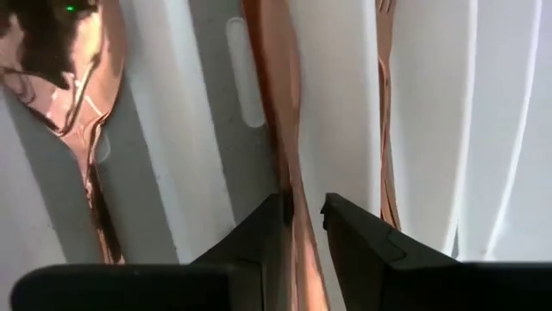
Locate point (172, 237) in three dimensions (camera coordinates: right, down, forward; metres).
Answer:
(-0.037, 0.028, 0.099)

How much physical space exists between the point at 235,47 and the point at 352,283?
0.085 m

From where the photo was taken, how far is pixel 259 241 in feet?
0.217

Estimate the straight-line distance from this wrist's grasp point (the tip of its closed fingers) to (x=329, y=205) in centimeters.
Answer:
1.6

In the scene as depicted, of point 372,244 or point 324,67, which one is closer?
point 372,244

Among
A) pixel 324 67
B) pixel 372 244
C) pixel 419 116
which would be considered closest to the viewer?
pixel 372 244

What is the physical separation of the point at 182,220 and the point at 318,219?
2.21 inches

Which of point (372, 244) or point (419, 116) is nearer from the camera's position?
point (372, 244)

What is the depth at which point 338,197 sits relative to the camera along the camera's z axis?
99 mm

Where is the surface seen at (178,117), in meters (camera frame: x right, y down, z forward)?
(-0.033, -0.013, 0.092)

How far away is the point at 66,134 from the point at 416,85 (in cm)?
14.6

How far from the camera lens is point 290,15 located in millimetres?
102

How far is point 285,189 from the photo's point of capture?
0.117 m

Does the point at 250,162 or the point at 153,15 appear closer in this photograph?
the point at 153,15

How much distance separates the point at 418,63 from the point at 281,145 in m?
0.081

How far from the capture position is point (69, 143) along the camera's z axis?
0.083 m

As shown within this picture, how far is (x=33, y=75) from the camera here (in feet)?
0.252

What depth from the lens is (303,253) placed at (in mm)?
120

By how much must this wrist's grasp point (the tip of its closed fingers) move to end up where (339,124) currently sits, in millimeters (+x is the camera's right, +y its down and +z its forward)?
(15, -33, 3)

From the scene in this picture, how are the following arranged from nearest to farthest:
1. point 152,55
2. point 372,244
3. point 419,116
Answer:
point 372,244
point 152,55
point 419,116

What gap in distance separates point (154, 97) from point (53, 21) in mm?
32

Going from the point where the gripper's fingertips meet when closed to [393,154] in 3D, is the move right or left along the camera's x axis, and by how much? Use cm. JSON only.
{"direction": "right", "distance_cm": 5.2}

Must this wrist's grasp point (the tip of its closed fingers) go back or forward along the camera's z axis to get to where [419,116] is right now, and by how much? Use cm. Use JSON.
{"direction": "forward", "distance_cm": 3.3}

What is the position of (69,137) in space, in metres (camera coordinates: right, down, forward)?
(-0.062, -0.006, 0.082)

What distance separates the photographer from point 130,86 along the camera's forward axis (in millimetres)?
87

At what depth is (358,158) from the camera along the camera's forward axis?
0.116 metres
